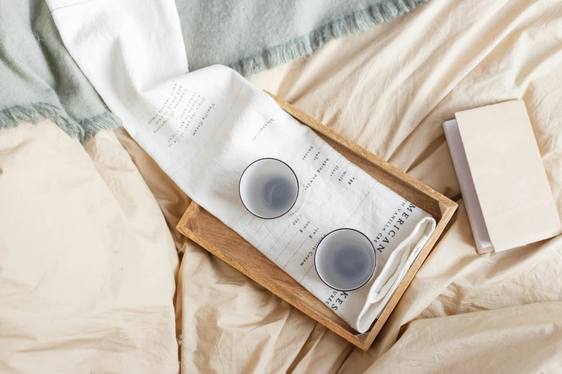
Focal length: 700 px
A straight line from the grey glass cup at (345, 259) to the wooden tray at (286, 284) would be 9.1 cm long.
The distance from the camera to point (87, 289) is 91.1 cm.
The distance between the lens and the wooden tray is 99.4 cm.
